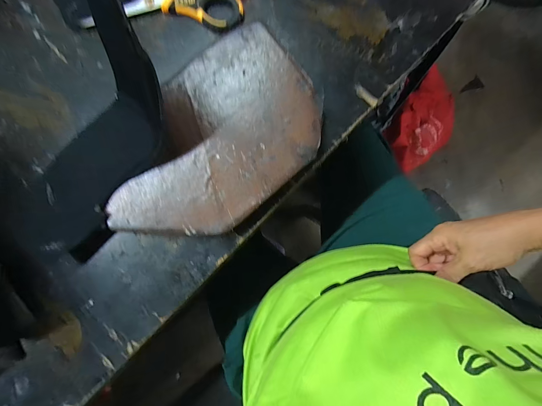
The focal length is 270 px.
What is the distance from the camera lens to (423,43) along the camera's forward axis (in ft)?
1.03

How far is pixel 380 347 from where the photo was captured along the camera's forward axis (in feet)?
0.66

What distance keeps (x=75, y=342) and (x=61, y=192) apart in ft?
0.58

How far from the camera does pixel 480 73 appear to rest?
3.434 ft

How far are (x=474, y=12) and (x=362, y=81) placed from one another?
0.22 meters

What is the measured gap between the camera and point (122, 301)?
0.32 m

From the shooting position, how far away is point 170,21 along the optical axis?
0.33 m

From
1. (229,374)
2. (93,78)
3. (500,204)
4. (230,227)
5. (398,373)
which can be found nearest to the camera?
(398,373)

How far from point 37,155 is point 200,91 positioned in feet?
0.70

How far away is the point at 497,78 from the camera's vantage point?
1.03m

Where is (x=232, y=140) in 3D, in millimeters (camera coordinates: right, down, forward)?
(-42, -69, 301)

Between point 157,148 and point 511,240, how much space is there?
370mm

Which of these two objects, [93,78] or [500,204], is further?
[500,204]

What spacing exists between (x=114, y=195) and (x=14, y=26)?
24.9cm

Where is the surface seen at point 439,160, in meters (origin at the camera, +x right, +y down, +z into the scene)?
(0.624, -0.159, 1.020)

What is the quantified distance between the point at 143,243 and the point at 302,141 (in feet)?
0.71

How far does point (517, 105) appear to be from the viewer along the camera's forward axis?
3.365 feet

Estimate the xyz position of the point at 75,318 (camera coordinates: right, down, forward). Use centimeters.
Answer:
(-23.0, 13.6, 32.4)

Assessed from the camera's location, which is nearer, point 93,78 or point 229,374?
point 93,78

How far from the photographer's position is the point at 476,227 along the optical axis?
0.30 metres

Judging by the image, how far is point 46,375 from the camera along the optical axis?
1.060 ft

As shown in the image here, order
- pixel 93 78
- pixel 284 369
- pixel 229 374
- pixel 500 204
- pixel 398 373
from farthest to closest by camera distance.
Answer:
pixel 500 204 → pixel 229 374 → pixel 93 78 → pixel 284 369 → pixel 398 373

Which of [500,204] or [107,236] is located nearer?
[107,236]
